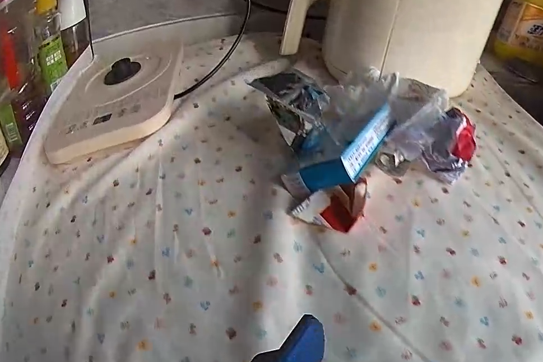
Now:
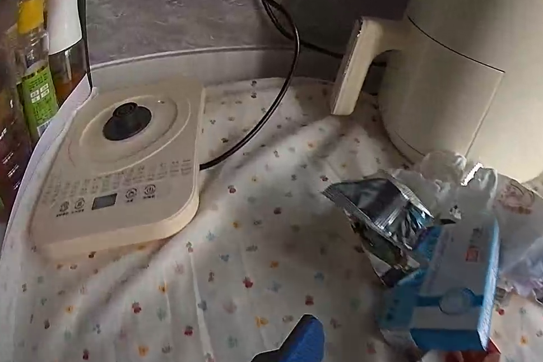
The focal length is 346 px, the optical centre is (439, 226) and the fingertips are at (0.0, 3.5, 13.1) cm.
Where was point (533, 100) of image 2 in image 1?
[442, 26]
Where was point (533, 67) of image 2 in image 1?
out of view
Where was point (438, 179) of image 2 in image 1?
[352, 85]
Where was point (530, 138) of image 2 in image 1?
[447, 59]
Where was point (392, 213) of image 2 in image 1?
[295, 93]
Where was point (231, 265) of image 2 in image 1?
[188, 151]
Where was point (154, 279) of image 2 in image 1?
[132, 165]
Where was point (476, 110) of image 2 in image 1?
[383, 31]
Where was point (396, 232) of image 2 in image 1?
[298, 106]
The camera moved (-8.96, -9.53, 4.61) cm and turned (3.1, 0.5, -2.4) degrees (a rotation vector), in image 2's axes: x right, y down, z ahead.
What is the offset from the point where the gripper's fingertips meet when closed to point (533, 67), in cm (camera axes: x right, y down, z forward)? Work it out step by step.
In image 1: out of view, so can't triangulate
Estimated depth ≈ 27.4 cm
Right of the camera ≈ 8.3 cm
Down from the camera ≈ -14.0 cm
Offset = (right, down, depth) − fingertips = (8.3, -14.0, 27.4) − (0.0, 3.5, 13.1) = (8.3, -17.5, 14.3) cm
Between the fingers? no
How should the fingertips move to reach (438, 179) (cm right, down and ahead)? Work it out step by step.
In image 1: (352, 85)
Lens distortion: too large to triangulate
Estimated depth ≈ 31.2 cm
Right of the camera = (x − centre x) × depth ÷ focal length = (438 − 439) × 31.2 ÷ 346 = -0.1 cm
Down from the camera = (y − centre y) × depth ÷ focal length = (179 − 226) × 31.2 ÷ 346 = -4.2 cm
Offset = (right, down, depth) − fingertips = (-0.1, -4.2, 31.2) − (0.0, 3.5, 13.1) = (-0.1, -7.7, 18.1) cm
Between the fingers? no
